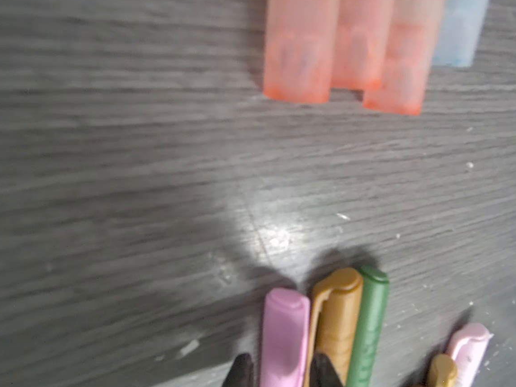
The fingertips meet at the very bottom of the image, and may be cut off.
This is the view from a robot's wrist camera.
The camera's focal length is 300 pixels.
Would moving the gripper 30 millimeters in its pointing direction leave it still before the brown cap at (334, 313)?
=> Nope
Are the jaws nearer the green cap at (368, 331) or the pink cap at (283, 331)?
=> The pink cap
How far must the end effector travel sideways and vertically to aim directly at the brown cap at (334, 313) (millimeters)?
=> Right: 20 millimeters, up: 11 millimeters
